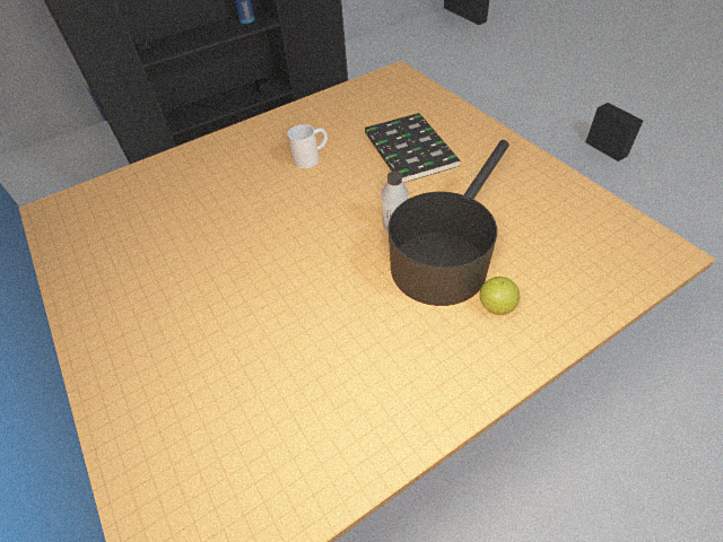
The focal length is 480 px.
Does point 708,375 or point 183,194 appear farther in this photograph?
point 708,375

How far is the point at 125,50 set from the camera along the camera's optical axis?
1.788 m

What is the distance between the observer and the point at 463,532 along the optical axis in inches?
52.64

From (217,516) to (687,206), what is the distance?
2.236m

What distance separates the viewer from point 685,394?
155.3 cm

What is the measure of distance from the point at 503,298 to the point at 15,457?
735 mm

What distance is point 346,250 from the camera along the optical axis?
1.025 meters

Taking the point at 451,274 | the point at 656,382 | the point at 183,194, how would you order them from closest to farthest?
the point at 451,274 → the point at 183,194 → the point at 656,382

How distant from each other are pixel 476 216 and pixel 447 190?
196mm

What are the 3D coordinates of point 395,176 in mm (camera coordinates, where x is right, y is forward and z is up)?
(69, 964, 188)

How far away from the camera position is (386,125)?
4.212 feet

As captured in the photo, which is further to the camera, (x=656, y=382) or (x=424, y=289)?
(x=656, y=382)

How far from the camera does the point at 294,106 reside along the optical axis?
4.606 feet

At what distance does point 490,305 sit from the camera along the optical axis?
0.862m

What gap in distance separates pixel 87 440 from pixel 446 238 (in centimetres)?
75.4

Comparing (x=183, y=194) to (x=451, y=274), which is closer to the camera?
(x=451, y=274)

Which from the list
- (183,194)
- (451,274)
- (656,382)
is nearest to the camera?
(451,274)

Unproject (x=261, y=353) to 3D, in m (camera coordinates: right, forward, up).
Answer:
(-0.181, 0.873, -0.150)

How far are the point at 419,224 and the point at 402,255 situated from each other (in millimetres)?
176

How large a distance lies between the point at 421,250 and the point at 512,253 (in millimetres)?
184

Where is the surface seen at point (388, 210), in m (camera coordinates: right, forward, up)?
(0.055, 1.007, 0.126)

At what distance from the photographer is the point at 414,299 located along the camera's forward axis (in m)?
0.929

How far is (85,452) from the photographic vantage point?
77.4 cm
